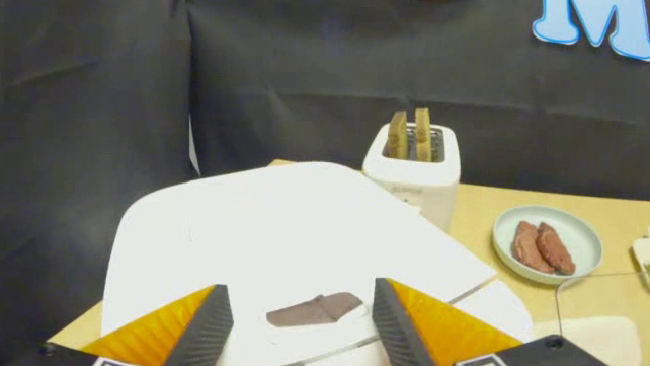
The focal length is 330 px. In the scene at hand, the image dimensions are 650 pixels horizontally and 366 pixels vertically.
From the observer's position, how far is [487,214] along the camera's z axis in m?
0.596

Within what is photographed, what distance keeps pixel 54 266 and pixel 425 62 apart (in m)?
1.090

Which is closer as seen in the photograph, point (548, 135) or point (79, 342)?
point (79, 342)

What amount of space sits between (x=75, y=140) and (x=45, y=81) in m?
0.189

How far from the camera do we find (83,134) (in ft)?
2.091

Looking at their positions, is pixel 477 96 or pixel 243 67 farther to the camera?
pixel 243 67

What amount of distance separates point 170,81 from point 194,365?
0.973m

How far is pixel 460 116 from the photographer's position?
26.51 inches

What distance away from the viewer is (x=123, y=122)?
74.2 centimetres

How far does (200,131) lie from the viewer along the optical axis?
0.983m

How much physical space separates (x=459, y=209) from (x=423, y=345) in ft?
1.893

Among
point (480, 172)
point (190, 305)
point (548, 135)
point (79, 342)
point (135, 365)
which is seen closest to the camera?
point (135, 365)

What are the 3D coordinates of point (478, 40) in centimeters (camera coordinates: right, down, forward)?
(34.2, -33.6, 58.0)

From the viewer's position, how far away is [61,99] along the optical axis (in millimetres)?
555

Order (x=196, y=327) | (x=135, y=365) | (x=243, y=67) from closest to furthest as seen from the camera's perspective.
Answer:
1. (x=135, y=365)
2. (x=196, y=327)
3. (x=243, y=67)

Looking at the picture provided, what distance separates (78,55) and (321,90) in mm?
634

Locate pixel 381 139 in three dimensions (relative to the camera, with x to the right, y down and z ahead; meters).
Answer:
(0.097, -0.083, 0.544)

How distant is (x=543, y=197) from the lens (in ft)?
2.070

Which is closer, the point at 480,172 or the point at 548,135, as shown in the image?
the point at 548,135

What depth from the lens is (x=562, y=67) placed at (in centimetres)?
51.9

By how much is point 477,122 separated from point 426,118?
23.8cm

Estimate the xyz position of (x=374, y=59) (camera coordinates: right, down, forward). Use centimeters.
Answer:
(11.8, -31.8, 68.7)

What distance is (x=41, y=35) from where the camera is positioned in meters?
0.443
